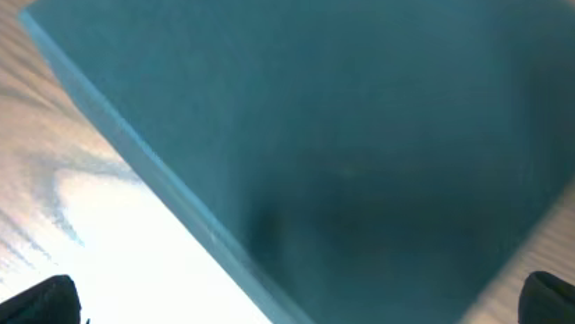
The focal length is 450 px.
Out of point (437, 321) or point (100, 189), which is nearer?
point (437, 321)

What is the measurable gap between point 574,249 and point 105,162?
290 mm

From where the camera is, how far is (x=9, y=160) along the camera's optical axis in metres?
0.30

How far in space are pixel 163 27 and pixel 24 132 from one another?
183 millimetres

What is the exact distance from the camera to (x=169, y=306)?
277 millimetres

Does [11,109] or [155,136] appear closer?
[155,136]

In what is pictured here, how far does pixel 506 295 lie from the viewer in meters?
0.26

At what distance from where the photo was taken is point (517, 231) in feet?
0.52

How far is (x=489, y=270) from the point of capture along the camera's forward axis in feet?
0.51

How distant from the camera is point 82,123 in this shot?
0.29 metres

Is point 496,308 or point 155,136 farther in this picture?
point 496,308

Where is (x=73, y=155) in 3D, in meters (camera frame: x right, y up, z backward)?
(-0.139, 0.005, -0.293)

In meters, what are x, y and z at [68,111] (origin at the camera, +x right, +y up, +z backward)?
(-0.144, 0.033, -0.297)

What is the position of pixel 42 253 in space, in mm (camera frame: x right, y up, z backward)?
(-154, -58, -288)

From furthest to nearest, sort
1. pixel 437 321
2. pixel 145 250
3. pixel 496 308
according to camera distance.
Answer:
pixel 145 250 > pixel 496 308 > pixel 437 321

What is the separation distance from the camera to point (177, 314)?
0.28 meters

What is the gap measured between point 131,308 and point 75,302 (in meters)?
0.19

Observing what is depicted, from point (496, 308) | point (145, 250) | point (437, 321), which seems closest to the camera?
point (437, 321)

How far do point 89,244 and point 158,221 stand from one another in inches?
1.80

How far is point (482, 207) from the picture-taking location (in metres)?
0.16

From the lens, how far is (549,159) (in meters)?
0.17
